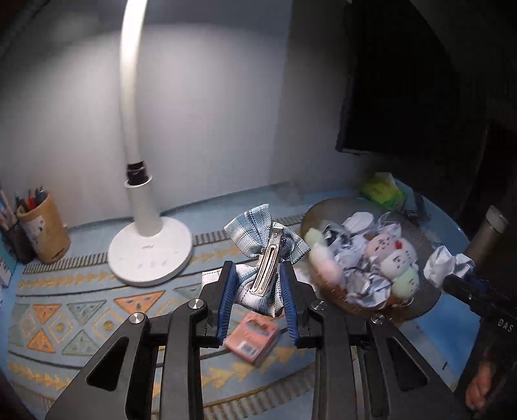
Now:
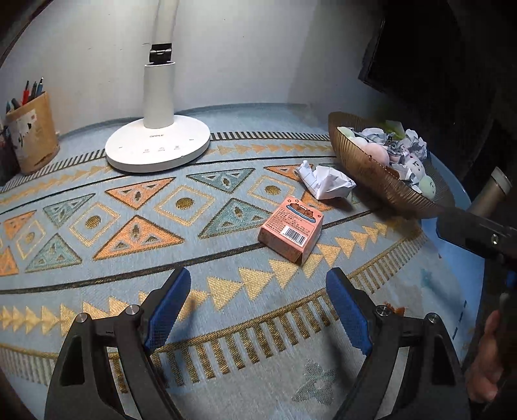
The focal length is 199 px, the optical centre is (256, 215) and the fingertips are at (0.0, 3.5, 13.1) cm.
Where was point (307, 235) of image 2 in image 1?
[259, 348]
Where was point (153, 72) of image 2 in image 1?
[133, 191]
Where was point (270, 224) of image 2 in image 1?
[231, 340]
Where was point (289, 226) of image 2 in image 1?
[245, 341]
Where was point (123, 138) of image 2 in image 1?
[122, 248]
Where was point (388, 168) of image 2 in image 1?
[337, 288]
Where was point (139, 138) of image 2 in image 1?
[134, 249]
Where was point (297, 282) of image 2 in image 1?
[252, 378]
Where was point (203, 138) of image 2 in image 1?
[185, 251]
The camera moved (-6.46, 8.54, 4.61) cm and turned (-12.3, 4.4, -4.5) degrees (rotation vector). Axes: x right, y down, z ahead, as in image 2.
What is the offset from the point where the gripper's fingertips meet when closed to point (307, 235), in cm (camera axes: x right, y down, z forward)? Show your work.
In image 1: (259, 348)
Lens distortion: noticeable, but triangulation still works here
Without the rotation = (259, 348) rotated by (12.3, -4.4, 4.5) degrees = (236, 293)
Disparity in x = 236 - 307 = -71 px
Pixels from centre = 236 - 256 = -20 px
Depth = (focal length · move right - pixels from centre · move ahead) / disparity = (199 · (-6.46) - (-20) · 4.61) / (-71) = (-1285.54 - (-92.2)) / (-71) = -1193.34 / (-71) = 16.8 cm
Right of the camera ≈ 4.5 cm
Down from the camera ≈ 1.7 cm
Offset = (right, down, depth) - fingertips = (4.5, 1.7, 16.8) - (0.0, 3.5, 13.1) = (4.5, -1.8, 3.7) cm
Between the fingers? no
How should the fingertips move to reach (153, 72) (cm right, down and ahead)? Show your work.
In image 1: (133, 191)
Lens distortion: too large to triangulate
Depth ≈ 18.7 cm
Right of the camera ≈ -13.7 cm
Down from the camera ≈ -19.1 cm
Offset = (right, down, depth) - fingertips = (-13.7, -19.1, 18.7) - (0.0, 3.5, 13.1) = (-13.7, -22.6, 5.6) cm
Between the fingers? no
